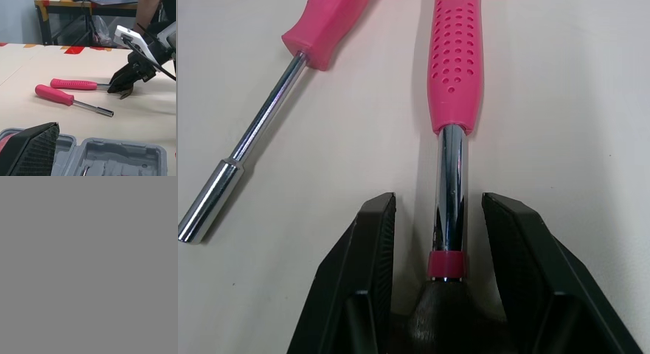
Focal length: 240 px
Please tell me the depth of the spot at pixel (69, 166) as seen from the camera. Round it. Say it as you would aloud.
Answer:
Thirty-one centimetres
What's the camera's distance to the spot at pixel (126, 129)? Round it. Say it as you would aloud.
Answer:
Thirty-nine centimetres
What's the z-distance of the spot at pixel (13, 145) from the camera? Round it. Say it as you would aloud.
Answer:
Seven centimetres
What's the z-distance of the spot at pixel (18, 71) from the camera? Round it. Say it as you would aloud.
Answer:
Sixty-three centimetres
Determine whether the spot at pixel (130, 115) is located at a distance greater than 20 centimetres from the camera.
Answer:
Yep
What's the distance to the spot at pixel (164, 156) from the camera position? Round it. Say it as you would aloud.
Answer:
Thirty-one centimetres
